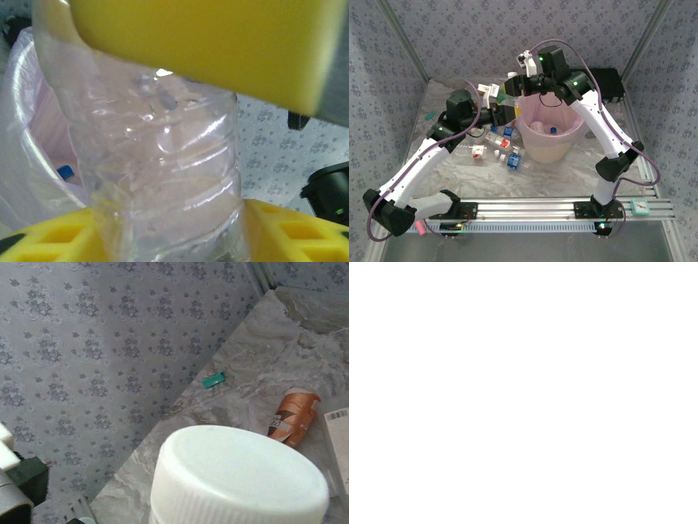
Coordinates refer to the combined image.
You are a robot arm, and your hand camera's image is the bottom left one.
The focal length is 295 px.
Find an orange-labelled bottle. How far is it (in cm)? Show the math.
Location: (295, 413)
Opposite edges: (278, 408), (310, 424)
Span in the image = sqrt((310 - 278)^2 + (424 - 408)^2) = 36 px
Actual span: about 5.7 cm
Distance from the camera = focal length * actual span / span in the image = 295 * 5.7 / 36 = 46.7 cm
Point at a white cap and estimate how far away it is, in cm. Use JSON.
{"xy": [235, 486], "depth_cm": 5.4}
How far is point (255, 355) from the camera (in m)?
0.651
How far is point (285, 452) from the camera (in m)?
0.069
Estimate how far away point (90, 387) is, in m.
0.650
